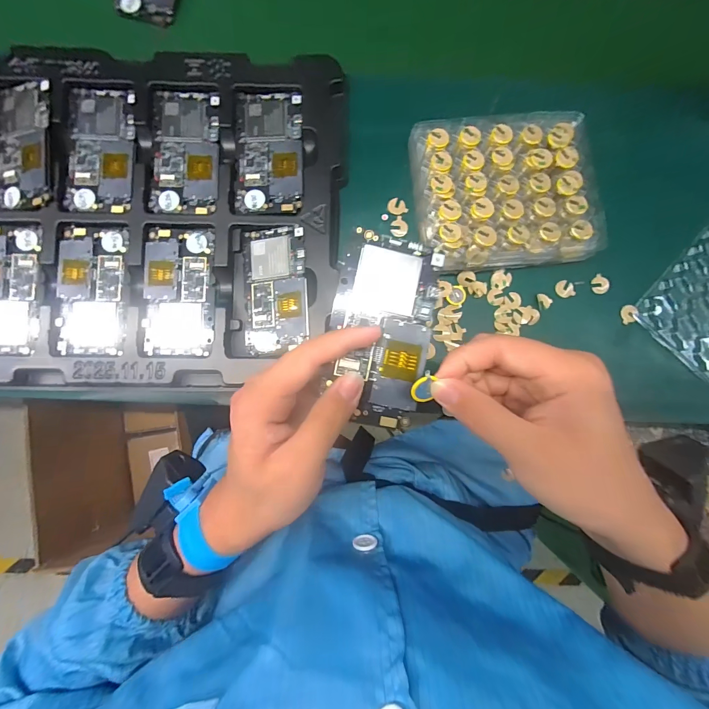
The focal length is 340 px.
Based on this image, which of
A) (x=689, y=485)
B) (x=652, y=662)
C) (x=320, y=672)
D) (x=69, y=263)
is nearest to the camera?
(x=320, y=672)

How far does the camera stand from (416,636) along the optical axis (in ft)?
0.65

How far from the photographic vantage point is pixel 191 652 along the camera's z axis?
0.726 feet

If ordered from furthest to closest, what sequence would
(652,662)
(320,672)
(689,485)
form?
1. (652,662)
2. (689,485)
3. (320,672)

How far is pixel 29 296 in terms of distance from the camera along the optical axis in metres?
0.34

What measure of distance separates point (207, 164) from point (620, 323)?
1.499 ft

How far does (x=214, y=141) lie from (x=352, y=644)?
0.43 m

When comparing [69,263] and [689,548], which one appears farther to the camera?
[69,263]

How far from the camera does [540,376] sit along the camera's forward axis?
0.640 ft

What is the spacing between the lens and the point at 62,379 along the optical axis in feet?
1.07

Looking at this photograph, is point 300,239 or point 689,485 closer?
point 689,485

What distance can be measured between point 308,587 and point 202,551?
0.07 m

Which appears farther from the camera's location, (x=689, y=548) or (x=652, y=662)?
(x=652, y=662)

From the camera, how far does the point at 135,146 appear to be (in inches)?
13.54

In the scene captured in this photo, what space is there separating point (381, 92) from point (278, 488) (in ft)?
2.56

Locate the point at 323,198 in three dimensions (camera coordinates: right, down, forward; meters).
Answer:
(-0.030, -0.156, 0.341)

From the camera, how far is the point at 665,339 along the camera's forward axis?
1.173 feet

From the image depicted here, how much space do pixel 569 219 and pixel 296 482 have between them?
34.8 cm

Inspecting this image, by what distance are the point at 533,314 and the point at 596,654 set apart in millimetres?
272

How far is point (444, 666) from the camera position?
0.607ft

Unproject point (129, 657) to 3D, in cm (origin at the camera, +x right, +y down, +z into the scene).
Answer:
(-15.4, 20.7, 23.5)

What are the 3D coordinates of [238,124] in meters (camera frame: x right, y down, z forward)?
(-0.118, -0.233, 0.348)

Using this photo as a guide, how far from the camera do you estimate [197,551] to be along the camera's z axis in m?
0.23
